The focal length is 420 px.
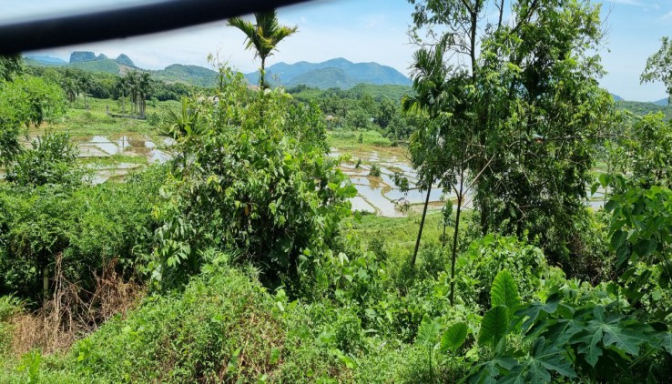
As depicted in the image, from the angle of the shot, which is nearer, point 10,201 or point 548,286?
point 548,286

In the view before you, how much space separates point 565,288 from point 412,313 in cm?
147

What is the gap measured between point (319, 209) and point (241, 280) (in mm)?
872

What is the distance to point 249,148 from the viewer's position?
338 centimetres

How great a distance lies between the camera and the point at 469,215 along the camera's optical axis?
32.1ft

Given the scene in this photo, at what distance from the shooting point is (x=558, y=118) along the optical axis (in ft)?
24.7

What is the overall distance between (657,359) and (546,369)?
1.79 feet

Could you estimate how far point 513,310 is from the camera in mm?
1615

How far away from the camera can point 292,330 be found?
243 cm

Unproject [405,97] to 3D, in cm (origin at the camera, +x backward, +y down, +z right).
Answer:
(-902, -203, 150)

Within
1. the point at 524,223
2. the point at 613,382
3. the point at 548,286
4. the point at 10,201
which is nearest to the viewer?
the point at 613,382

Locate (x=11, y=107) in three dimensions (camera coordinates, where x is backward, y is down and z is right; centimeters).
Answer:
(-616, -124, -477)

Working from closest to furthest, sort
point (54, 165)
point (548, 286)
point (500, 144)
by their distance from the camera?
point (548, 286)
point (54, 165)
point (500, 144)

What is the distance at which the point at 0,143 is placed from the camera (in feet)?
20.6

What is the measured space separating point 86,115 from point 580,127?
51.6 metres

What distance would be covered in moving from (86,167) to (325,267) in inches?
186

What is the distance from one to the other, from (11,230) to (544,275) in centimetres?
549

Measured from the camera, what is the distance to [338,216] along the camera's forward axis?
11.1 feet

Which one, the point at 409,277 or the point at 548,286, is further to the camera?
the point at 409,277

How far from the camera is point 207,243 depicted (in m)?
3.26

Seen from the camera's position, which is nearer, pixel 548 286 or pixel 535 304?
pixel 535 304

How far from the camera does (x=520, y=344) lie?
205 cm

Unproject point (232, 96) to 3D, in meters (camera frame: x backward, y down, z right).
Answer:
(-3.68, -0.84, -0.91)
